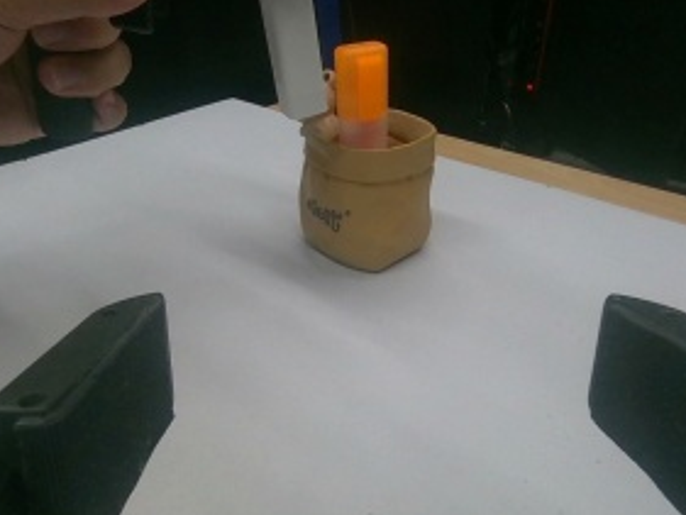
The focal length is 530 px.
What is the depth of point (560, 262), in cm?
32.6
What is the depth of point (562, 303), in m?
0.29
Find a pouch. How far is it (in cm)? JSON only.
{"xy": [367, 203], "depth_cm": 29.4}
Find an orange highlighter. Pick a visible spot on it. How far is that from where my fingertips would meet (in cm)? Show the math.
Where the fingertips would meet: at (364, 318), depth ≈ 11.2 cm
Orange highlighter: at (360, 93), depth ≈ 27.0 cm
Ahead = object depth - fingertip depth = 27.0 - 11.2 = 15.8 cm
Right of the fingertips ≈ 1.0 cm
Down from the fingertips ≈ -10.5 cm
Distance = √(ahead² + right² + down²) = √(15.8² + 1.0² + (-10.5)²) = 19.0 cm
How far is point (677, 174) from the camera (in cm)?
156.7
